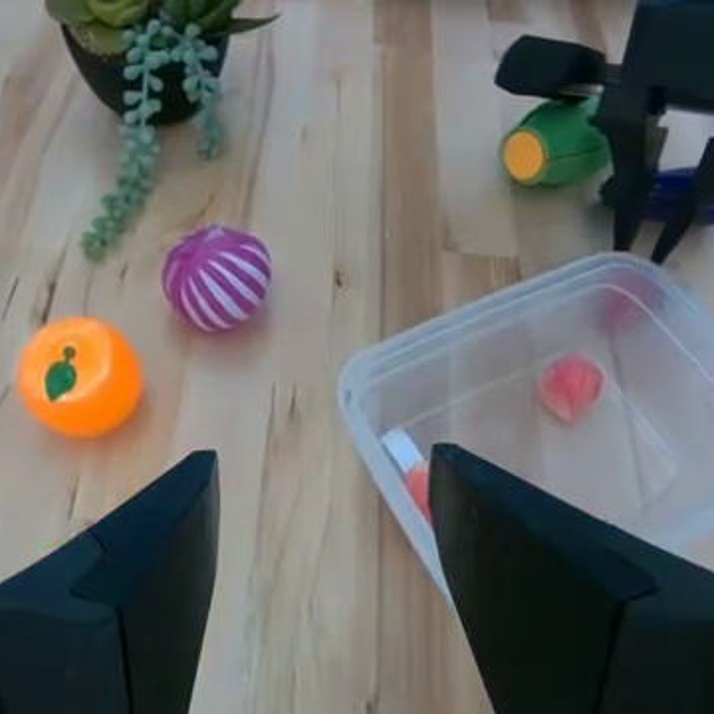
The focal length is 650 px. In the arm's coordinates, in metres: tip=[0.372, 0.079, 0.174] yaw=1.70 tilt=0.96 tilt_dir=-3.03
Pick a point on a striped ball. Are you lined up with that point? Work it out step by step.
Striped ball: pixel (219, 266)
Going straight down, the gripper lands at: (279, 669)
Offset right in the image ≈ -0.028 m
Offset up in the image ≈ 0.165 m
Image right, in the arm's axes = (cos(yaw), sin(yaw)) = (cos(1.70), sin(1.70)) = (-0.129, 0.992)
Image up, in the arm's axes = (-sin(yaw), cos(yaw)) = (-0.992, -0.129)
Move = offset right * image right + offset up * image up = -0.028 * (-0.129, 0.992) + 0.165 * (-0.992, -0.129) = (-0.160, -0.049) m
Goal = tip + move = (0.372, 0.079) + (-0.160, -0.049) = (0.212, 0.030) m
Length of the move = sqrt((-0.160)^2 + (-0.049)^2) = 0.167 m
Lined up (within 0.02 m)? 0.167 >= 0.02, so no
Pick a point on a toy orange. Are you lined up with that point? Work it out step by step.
Toy orange: pixel (78, 365)
Going straight down, the gripper lands at: (279, 669)
Offset right in the image ≈ -0.086 m
Offset up in the image ≈ 0.109 m
Image right, in the arm's axes = (cos(yaw), sin(yaw)) = (cos(1.70), sin(1.70)) = (-0.129, 0.992)
Image up, in the arm's axes = (-sin(yaw), cos(yaw)) = (-0.992, -0.129)
Move = offset right * image right + offset up * image up = -0.086 * (-0.129, 0.992) + 0.109 * (-0.992, -0.129) = (-0.097, -0.099) m
Goal = tip + move = (0.372, 0.079) + (-0.097, -0.099) = (0.275, -0.020) m
Length of the move = sqrt((-0.097)^2 + (-0.099)^2) = 0.139 m
Lined up (within 0.02 m)? 0.139 >= 0.02, so no
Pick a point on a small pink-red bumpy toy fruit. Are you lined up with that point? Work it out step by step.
Small pink-red bumpy toy fruit: pixel (570, 383)
Going straight down, the gripper lands at: (279, 669)
Offset right in the image ≈ 0.140 m
Offset up in the image ≈ 0.121 m
Image right, in the arm's axes = (cos(yaw), sin(yaw)) = (cos(1.70), sin(1.70)) = (-0.129, 0.992)
Image up, in the arm's axes = (-sin(yaw), cos(yaw)) = (-0.992, -0.129)
Move = offset right * image right + offset up * image up = 0.140 * (-0.129, 0.992) + 0.121 * (-0.992, -0.129) = (-0.138, 0.123) m
Goal = tip + move = (0.372, 0.079) + (-0.138, 0.123) = (0.234, 0.202) m
Length of the move = sqrt((-0.138)^2 + 0.123^2) = 0.185 m
Lined up (within 0.02 m)? 0.185 >= 0.02, so no
